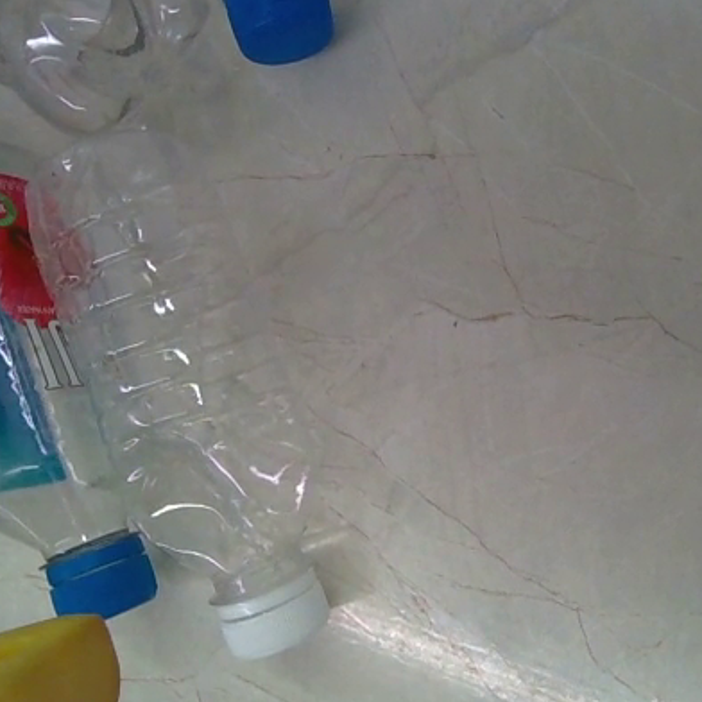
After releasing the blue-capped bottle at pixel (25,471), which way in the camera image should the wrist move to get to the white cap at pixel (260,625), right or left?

right

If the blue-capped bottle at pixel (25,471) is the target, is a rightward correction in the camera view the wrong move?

yes

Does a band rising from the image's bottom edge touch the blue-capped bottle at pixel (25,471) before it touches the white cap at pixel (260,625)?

no

